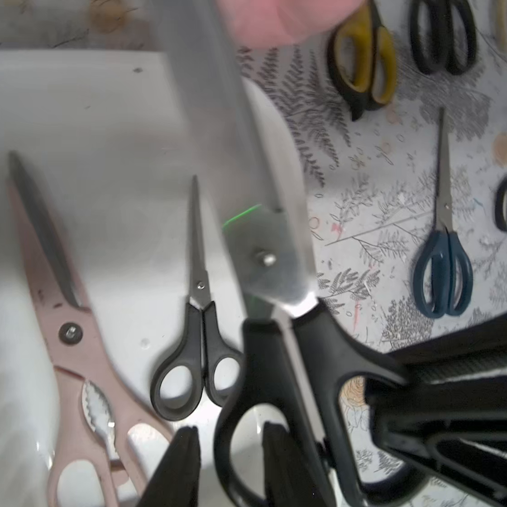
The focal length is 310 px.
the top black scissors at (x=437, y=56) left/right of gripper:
right
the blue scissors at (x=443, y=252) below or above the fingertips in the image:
above
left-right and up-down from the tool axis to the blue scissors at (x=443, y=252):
19.1 cm right and 2.5 cm down
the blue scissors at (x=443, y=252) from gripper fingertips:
26.6 cm
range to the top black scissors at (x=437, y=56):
25.8 cm
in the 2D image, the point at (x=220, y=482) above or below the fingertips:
below
